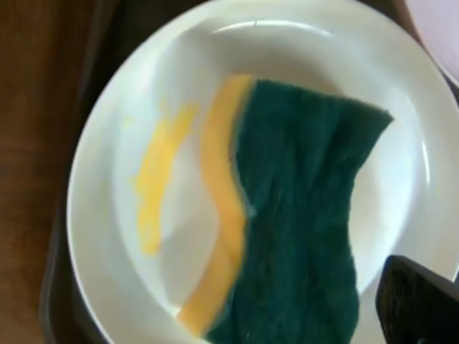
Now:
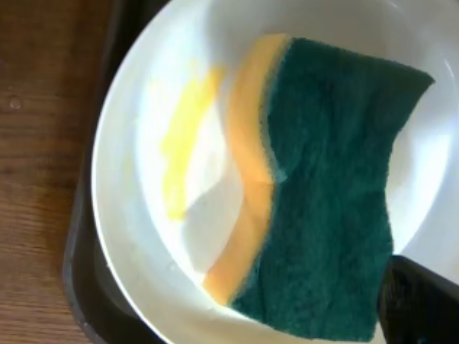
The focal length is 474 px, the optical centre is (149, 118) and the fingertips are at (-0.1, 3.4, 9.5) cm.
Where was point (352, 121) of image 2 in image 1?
[316, 157]
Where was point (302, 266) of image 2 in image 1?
[273, 299]
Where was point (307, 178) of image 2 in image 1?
[275, 213]
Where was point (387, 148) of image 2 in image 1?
[348, 183]
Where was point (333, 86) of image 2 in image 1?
[297, 124]
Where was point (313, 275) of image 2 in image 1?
[282, 307]
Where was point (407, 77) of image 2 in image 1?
[367, 115]
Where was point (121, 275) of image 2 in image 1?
[97, 309]
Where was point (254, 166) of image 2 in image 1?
[226, 200]
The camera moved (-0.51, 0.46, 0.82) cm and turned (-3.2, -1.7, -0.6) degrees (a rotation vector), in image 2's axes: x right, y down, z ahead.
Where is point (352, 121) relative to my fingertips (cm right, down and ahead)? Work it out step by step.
Same point in image 1: (316, 157)
Lens distortion: small
With the camera's turn undone = (316, 157) rotated by (3.2, 1.7, 0.6) degrees = (331, 133)
Parallax in x = 331 - 352 = -21 px
Pixels from centre = 331 - 149 = 182 px
Depth = (focal length * move right - pixels from centre * move ahead) / parallax = (474 * (-0.51) - 182 * 0.82) / (-21) = (-241.74 - 149.24) / (-21) = -390.98 / (-21) = 18.6 cm
Right of the camera = (x - centre x) * depth / focal length = (352 - 149) * 18.6 / 474 = 8.0 cm
Down from the camera = (y - centre y) * depth / focal length = (121 - 118) * 18.6 / 474 = 0.1 cm
From the fingertips = (right, down, depth) - fingertips = (8.0, 0.1, 18.6) - (-0.1, 3.4, 9.5) = (8.1, -3.3, 9.1) cm
Between the fingers? no
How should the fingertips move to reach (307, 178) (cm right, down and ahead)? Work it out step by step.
Same point in image 1: (275, 213)
Lens distortion: small
With the camera's turn undone = (275, 213) rotated by (3.2, 1.7, 0.6) degrees = (288, 188)
Parallax in x = 288 - 307 = -19 px
Pixels from centre = 288 - 149 = 139 px
Depth = (focal length * move right - pixels from centre * move ahead) / parallax = (474 * (-0.51) - 139 * 0.82) / (-19) = (-241.74 - 113.98) / (-19) = -355.72 / (-19) = 18.7 cm
Right of the camera = (x - centre x) * depth / focal length = (307 - 149) * 18.7 / 474 = 6.2 cm
Down from the camera = (y - centre y) * depth / focal length = (178 - 118) * 18.7 / 474 = 2.4 cm
From the fingertips = (right, down, depth) - fingertips = (6.2, 2.4, 18.7) - (-0.1, 3.4, 9.5) = (6.3, -1.0, 9.2) cm
Between the fingers? no
